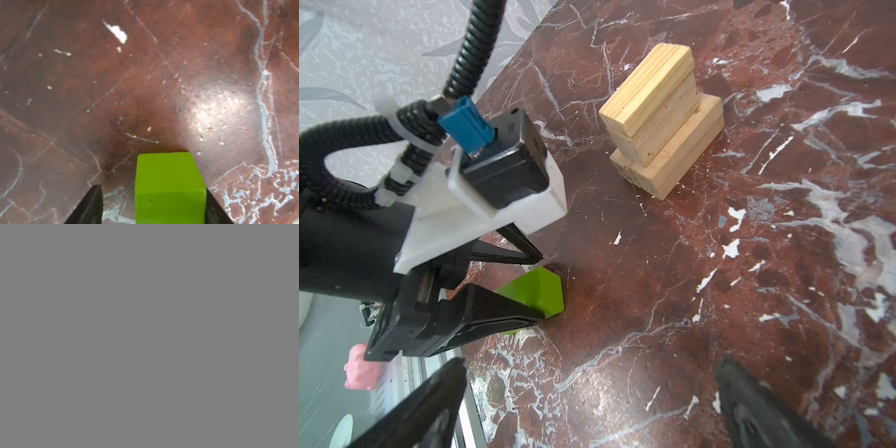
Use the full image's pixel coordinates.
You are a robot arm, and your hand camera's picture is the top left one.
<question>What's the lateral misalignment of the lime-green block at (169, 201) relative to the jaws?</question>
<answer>right: 0.3 inches</answer>
